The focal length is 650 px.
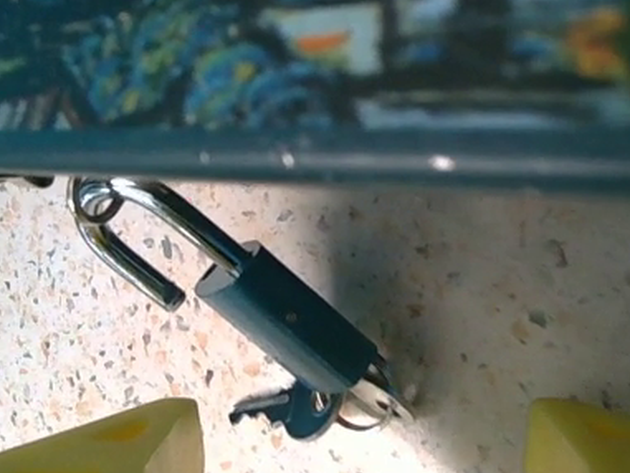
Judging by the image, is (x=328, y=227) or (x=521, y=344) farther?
(x=328, y=227)

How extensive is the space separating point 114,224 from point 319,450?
72 mm

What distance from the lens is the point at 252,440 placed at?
133mm

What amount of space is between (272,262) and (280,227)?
0.035 metres

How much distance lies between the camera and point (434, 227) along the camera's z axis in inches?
4.27

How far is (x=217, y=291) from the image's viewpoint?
93 mm

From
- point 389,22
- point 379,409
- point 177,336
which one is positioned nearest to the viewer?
point 389,22

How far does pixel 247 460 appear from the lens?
0.439ft

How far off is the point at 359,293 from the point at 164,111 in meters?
0.084

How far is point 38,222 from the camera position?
0.568 feet

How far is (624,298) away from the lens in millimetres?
92

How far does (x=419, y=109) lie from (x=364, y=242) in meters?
0.089

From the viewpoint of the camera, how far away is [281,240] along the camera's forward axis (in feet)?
0.417

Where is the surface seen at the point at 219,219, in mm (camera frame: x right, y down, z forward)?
(-20, -4, 137)

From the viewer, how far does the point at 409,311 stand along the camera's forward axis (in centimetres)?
11.2

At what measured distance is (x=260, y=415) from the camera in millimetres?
131

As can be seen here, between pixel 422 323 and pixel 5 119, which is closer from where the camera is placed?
pixel 5 119

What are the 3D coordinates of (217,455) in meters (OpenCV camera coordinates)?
(-0.020, 0.045, 0.138)

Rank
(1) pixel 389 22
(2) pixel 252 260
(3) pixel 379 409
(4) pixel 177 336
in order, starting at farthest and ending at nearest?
(4) pixel 177 336
(3) pixel 379 409
(2) pixel 252 260
(1) pixel 389 22

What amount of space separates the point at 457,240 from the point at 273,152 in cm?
7.8

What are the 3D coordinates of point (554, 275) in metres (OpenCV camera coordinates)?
(0.037, 0.006, 0.097)

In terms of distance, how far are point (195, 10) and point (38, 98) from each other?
0.59 inches

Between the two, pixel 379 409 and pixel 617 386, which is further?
pixel 379 409
